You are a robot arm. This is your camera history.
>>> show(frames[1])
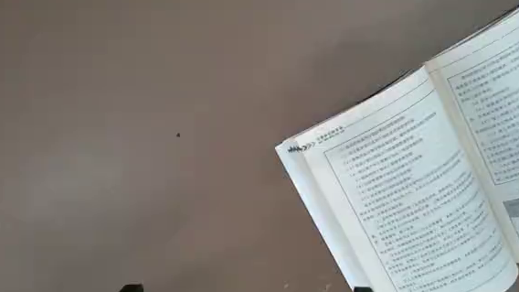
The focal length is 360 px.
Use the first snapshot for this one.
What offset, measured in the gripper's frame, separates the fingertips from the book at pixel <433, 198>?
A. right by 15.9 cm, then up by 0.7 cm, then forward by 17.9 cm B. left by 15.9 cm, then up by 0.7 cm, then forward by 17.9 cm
A
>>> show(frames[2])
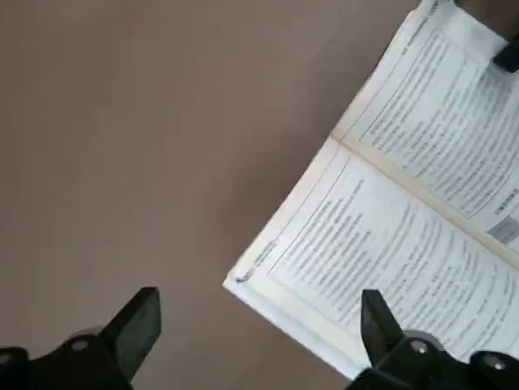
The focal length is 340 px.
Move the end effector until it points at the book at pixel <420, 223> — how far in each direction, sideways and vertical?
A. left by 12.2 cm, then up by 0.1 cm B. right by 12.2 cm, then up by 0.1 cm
B
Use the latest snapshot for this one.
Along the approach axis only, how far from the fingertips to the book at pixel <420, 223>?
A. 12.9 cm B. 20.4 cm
A
